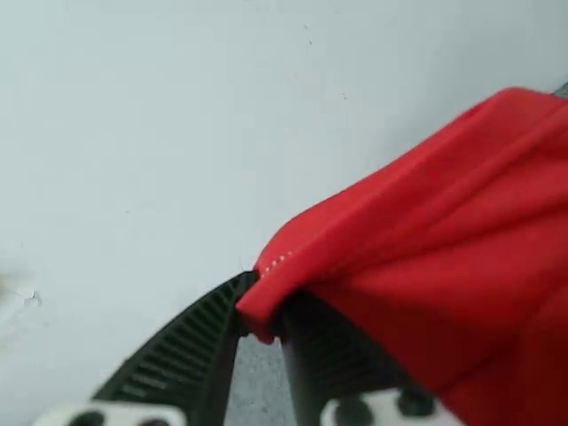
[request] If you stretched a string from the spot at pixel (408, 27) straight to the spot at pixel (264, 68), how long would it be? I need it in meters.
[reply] It comes to 0.119 meters.
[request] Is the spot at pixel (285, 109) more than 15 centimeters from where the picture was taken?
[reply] Yes
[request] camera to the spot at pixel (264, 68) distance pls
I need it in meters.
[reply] I'd estimate 0.323 meters.
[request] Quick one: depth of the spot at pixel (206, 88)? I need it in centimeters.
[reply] Maybe 32.3 centimeters.
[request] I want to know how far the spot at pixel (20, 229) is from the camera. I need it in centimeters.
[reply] 36.3 centimeters or so.
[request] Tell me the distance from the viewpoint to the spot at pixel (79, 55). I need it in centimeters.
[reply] The depth is 29.5 centimeters.
